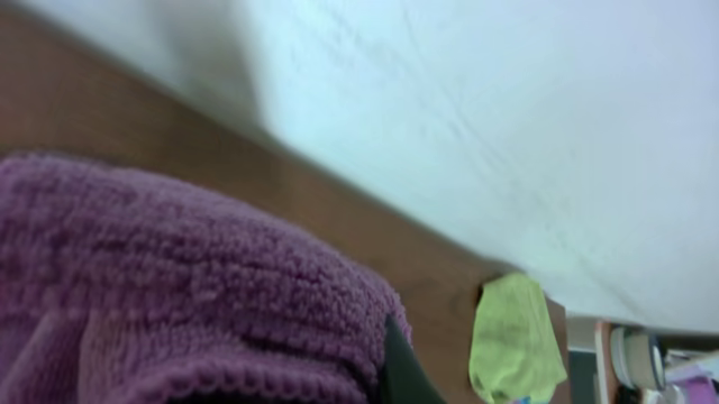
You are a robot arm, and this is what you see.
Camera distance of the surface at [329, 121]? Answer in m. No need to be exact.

roughly 0.38 m

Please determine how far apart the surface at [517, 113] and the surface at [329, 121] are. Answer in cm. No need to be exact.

roughly 18 cm

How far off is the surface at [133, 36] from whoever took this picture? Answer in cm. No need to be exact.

roughly 29 cm

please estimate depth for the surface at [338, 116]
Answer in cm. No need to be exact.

roughly 37 cm

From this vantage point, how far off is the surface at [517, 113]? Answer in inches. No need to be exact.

roughly 13 in

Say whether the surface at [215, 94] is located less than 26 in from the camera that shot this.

yep

